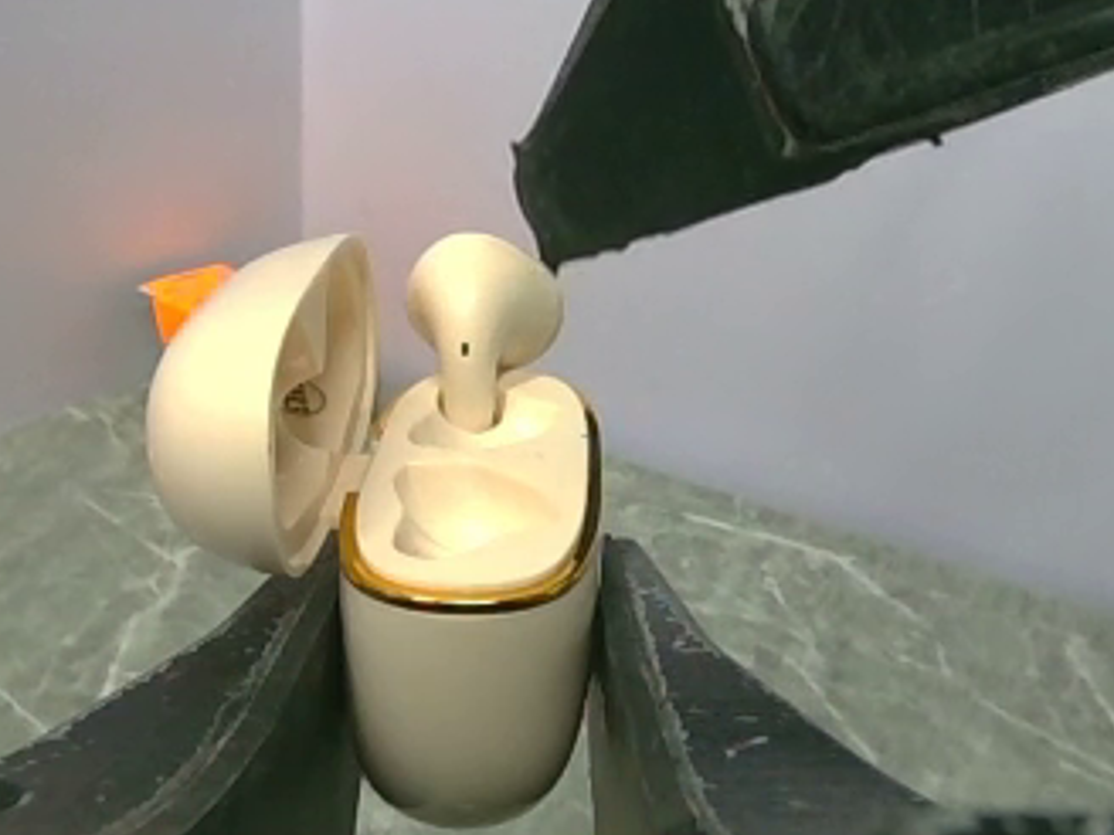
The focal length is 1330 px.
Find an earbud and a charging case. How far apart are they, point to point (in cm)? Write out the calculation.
Earbud: pixel (487, 303), depth ~ 13.8 cm
Charging case: pixel (463, 531), depth ~ 12.0 cm
Difference across the image ~ 2.2 cm
Depth difference = 13.8 - 12.0 = 1.8 cm
Total distance = sqrt(difference across the image**2 + depth difference**2) = sqrt(2.2**2 + 1.8**2) = 2.8 cm
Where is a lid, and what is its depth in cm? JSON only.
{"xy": [266, 378], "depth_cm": 10.9}
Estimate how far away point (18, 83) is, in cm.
77.1
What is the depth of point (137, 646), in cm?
63.9
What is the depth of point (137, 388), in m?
0.907
